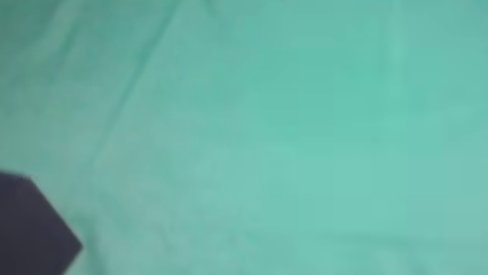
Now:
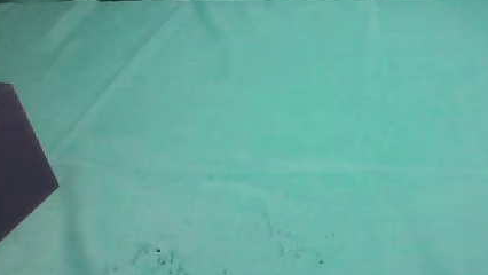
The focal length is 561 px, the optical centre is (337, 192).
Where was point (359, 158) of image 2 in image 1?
[381, 219]
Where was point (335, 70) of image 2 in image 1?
[354, 91]
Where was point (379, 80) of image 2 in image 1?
[401, 108]
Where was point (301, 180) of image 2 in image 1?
[324, 246]
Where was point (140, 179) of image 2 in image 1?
[163, 238]
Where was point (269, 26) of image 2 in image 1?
[283, 23]
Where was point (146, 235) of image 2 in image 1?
out of view
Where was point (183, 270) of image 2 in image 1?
out of view
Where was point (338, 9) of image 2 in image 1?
out of view
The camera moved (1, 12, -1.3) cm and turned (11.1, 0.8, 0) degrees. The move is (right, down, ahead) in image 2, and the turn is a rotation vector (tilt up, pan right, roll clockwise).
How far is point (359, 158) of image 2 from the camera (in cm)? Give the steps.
In image 1: (381, 219)
Lens distortion: small
Corrected for the turn = (381, 219) rotated by (-11.1, -0.8, 0) degrees = (374, 330)
Shift in y = 330 − 158 = 172 px
Pixels from centre = 330 − 192 = 138 px
Depth = (focal length × move down − pixels from centre × move ahead) / shift = (561 × 12 − 138 × (-1.3)) / 172 = (6732 − (-179.4)) / 172 = 6911.4 / 172 = 40.2 cm
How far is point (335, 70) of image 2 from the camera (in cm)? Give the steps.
In image 1: (354, 91)
Lens distortion: small
Corrected for the turn = (354, 91) rotated by (-11.1, -0.8, 0) degrees = (346, 201)
Shift in y = 201 − 70 = 131 px
Pixels from centre = 201 − 192 = 9 px
Depth = (focal length × move down − pixels from centre × move ahead) / shift = (561 × 12 − 9 × (-1.3)) / 131 = (6732 − (-11.7)) / 131 = 6743.7 / 131 = 51.5 cm
